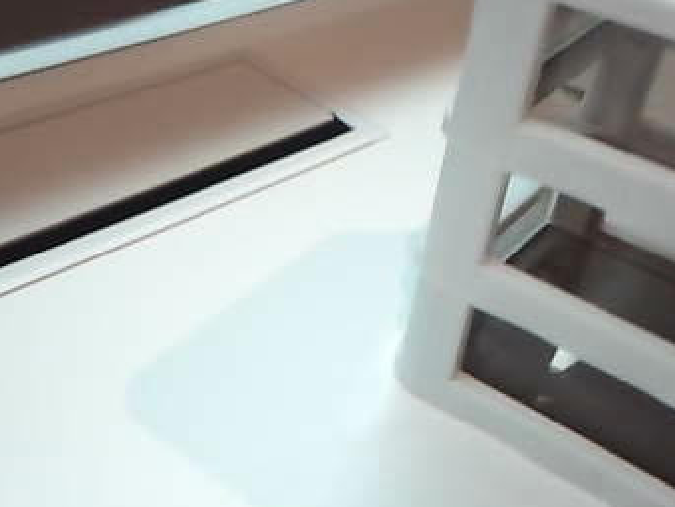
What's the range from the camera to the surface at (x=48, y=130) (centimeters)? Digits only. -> 43.2
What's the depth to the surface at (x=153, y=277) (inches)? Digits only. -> 14.0
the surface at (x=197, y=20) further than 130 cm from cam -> no
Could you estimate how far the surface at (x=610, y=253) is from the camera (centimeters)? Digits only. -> 27.5
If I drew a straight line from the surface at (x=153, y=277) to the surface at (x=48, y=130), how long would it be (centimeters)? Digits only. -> 12.2
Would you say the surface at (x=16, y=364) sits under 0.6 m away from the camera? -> yes
